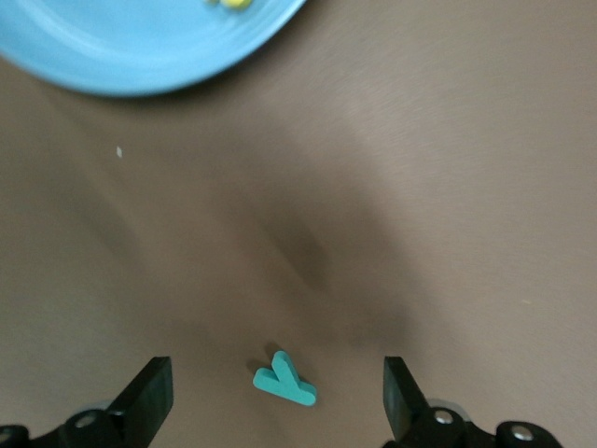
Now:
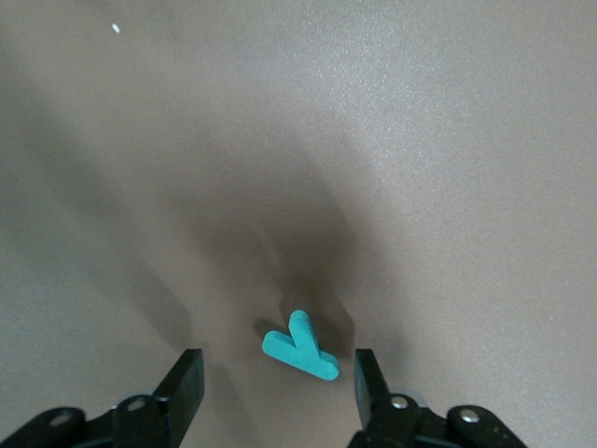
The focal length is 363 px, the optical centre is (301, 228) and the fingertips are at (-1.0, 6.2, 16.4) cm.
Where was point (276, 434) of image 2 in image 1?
out of view
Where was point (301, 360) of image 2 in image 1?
[284, 390]
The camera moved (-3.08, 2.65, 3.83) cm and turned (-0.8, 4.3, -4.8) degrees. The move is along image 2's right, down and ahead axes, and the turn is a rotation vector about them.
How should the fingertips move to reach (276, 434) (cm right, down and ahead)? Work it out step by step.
Same point in image 1: out of view, so can't triangulate
Depth ≈ 17.0 cm
Right of the camera ≈ -1.2 cm
Down from the camera ≈ 9.8 cm
From the fingertips = (right, down, depth) − fingertips = (-1.2, 9.8, 17.0) − (-1.0, 6.2, 16.4) = (-0.2, 3.6, 0.6) cm
Between the fingers? no
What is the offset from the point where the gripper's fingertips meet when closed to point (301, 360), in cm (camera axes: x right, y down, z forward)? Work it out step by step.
Same point in image 1: (284, 390)
Lens distortion: small
Without the rotation = (284, 390) rotated by (0.8, -4.3, 4.8) degrees = (243, 382)
Parallax in x = 243 − 301 = -58 px
Pixels from centre = 243 − 301 = -58 px
Depth = (focal length × move right − pixels from centre × move ahead) / parallax = (363 × (-3.08) − (-58) × 3.83) / (-58) = (-1118.04 − (-222.14)) / (-58) = -895.9 / (-58) = 15.4 cm
Right of the camera = (x − centre x) × depth / focal length = (301 − 301) × 15.4 / 363 = 0.0 cm
Down from the camera = (y − centre y) × depth / focal length = (360 − 228) × 15.4 / 363 = 5.6 cm
From the fingertips = (right, down, depth) − fingertips = (0.0, 5.6, 15.4) − (-1.0, 6.2, 16.4) = (1.0, -0.6, -1.0) cm
Between the fingers? yes
